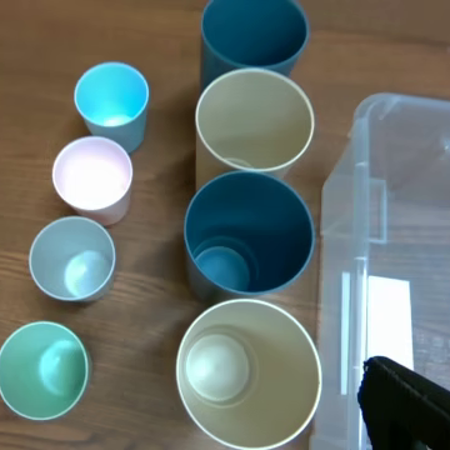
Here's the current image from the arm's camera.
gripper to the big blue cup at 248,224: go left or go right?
right
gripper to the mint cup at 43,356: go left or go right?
left
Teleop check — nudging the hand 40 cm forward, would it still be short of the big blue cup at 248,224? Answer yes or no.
No.
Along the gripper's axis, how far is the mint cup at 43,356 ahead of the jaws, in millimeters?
238
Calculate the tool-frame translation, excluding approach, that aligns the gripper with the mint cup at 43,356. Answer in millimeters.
123 left; 226 down
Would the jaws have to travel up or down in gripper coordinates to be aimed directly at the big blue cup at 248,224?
down
